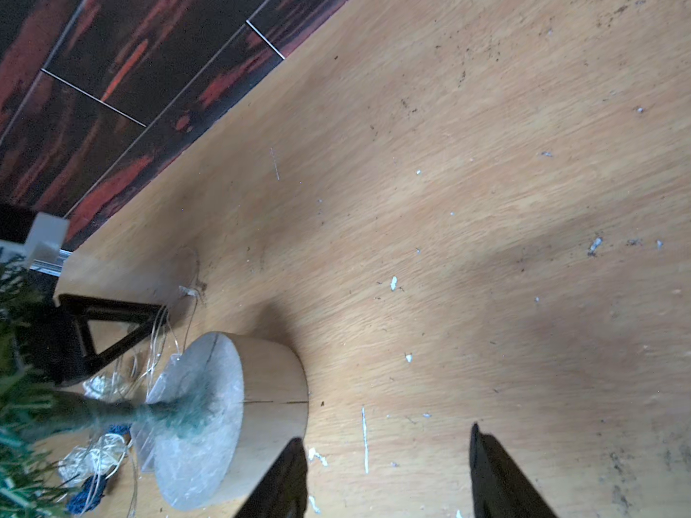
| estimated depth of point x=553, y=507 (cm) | 12 |
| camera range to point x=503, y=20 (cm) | 22 |
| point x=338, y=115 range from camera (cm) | 31 |
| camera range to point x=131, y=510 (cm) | 31 |
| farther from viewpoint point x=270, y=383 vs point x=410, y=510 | point x=270, y=383 |
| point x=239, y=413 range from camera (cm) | 19 |
